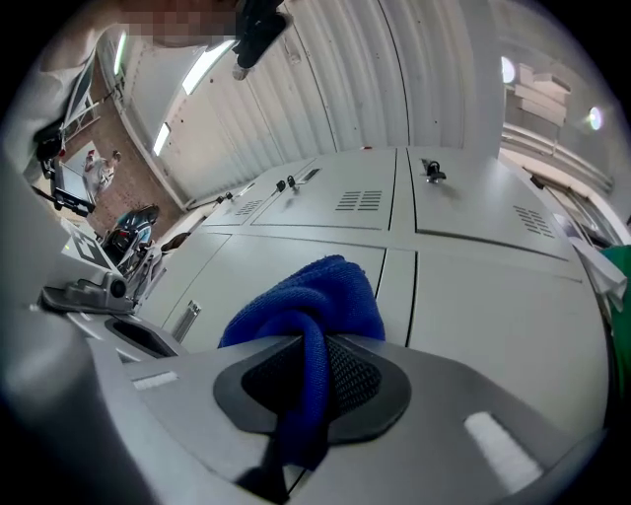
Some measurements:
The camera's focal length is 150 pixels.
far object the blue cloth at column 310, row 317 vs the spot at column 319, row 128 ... The spot at column 319, row 128.
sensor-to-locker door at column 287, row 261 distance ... 18.4 cm.
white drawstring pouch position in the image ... Not in view.
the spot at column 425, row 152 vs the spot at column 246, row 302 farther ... The spot at column 425, row 152.
